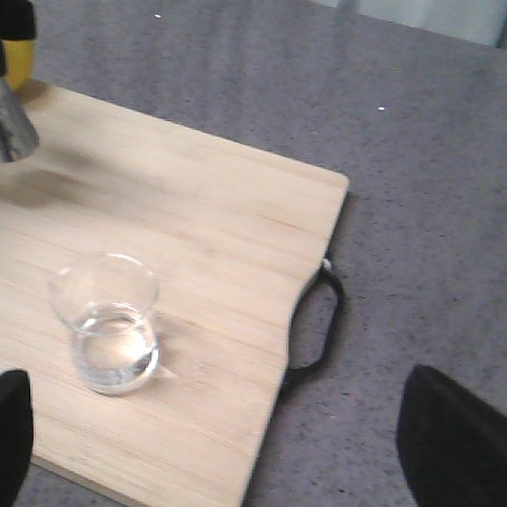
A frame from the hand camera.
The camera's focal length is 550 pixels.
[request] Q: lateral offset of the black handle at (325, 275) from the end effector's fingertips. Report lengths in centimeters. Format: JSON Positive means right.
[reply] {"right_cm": 6.9}
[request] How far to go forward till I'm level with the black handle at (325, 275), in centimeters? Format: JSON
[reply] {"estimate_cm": 23.6}
